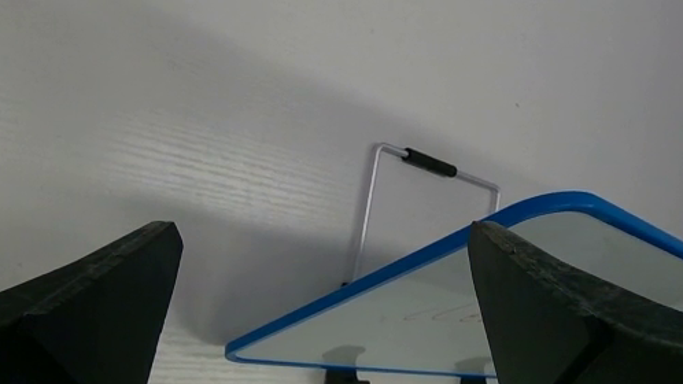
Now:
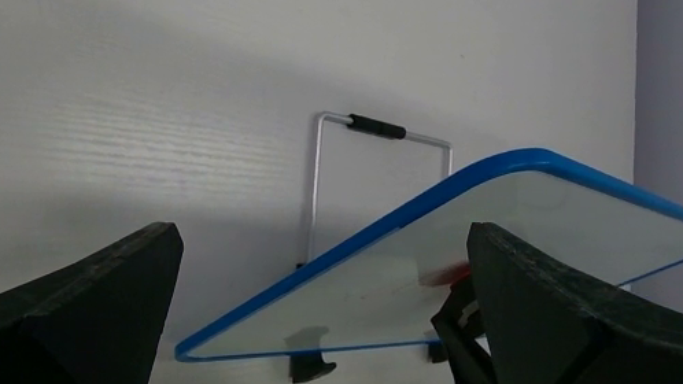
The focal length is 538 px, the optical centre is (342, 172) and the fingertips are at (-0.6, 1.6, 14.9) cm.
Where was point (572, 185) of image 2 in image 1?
[615, 231]
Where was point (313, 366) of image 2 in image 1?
[347, 382]
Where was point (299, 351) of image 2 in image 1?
[335, 366]
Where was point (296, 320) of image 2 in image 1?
[336, 336]
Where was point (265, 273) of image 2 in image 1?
[312, 289]
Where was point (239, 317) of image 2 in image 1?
[282, 326]
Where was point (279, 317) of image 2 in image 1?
[319, 330]
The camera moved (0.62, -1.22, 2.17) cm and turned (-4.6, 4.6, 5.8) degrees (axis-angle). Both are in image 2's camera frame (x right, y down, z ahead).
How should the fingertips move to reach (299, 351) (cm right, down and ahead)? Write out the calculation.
Same point in image 1: (335, 366)
Lens distortion: small
With the camera's turn undone = (335, 366) rotated by (4.6, -4.6, -5.8) degrees = (310, 321)
Shift in y = 321 - 351 = -30 px
Pixels from centre = 321 - 172 = 149 px
Depth = (focal length * move down - pixels from centre * move ahead) / shift = (538 * (-1.22) - 149 * 2.17) / (-30) = (-656.36 - 323.33) / (-30) = -979.69 / (-30) = 32.7 cm
Right of the camera = (x - centre x) * depth / focal length = (299 - 342) * 32.7 / 538 = -2.6 cm
Down from the camera = (y - centre y) * depth / focal length = (351 - 172) * 32.7 / 538 = 10.9 cm
Offset = (right, down, depth) - fingertips = (-2.6, 10.9, 32.7) - (-0.6, 1.6, 14.9) = (-2.0, 9.3, 17.8) cm
Between the fingers? no
